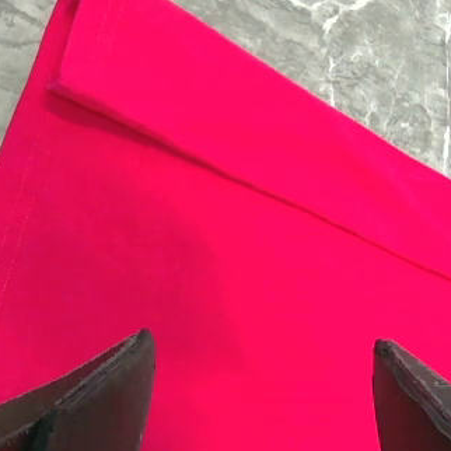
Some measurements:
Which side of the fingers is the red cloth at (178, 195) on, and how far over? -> left: 0.057 m
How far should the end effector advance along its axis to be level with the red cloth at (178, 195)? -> 0.160 m
